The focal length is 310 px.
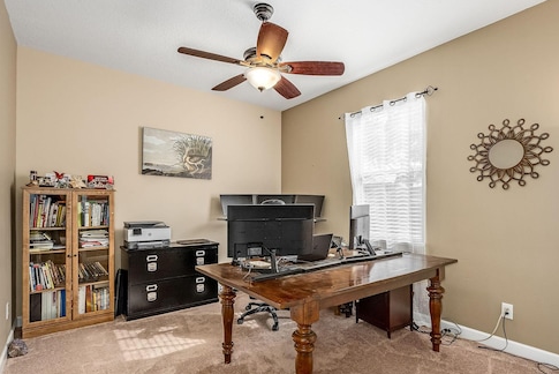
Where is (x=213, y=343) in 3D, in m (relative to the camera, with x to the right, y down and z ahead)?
(-0.57, 1.36, 2.60)

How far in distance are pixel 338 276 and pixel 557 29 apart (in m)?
2.46

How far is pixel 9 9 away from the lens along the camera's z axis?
2623mm

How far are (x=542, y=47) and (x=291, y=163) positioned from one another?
3.13 m

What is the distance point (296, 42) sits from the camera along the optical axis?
2999 mm

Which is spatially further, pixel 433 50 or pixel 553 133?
pixel 433 50

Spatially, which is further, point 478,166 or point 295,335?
point 478,166

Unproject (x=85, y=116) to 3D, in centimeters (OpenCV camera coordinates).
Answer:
(-212, -76, 350)

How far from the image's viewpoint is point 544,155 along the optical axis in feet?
7.71

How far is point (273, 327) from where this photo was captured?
2.88 m

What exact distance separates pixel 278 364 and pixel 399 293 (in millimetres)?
1315

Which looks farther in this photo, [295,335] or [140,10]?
[140,10]

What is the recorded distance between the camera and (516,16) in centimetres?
257

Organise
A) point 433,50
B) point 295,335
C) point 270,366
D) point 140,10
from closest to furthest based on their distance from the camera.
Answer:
point 295,335, point 270,366, point 140,10, point 433,50

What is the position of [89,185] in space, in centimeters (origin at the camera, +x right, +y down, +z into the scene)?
(-198, 0, 327)

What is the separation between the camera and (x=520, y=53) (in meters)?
2.54

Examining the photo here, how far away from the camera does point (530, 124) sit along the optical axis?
7.99ft

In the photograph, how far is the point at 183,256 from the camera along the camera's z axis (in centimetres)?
354

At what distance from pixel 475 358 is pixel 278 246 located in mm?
1794

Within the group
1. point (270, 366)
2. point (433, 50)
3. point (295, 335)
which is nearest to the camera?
point (295, 335)

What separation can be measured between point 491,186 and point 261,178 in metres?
3.05

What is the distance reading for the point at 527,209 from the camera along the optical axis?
241 cm

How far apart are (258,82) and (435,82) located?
1811 millimetres
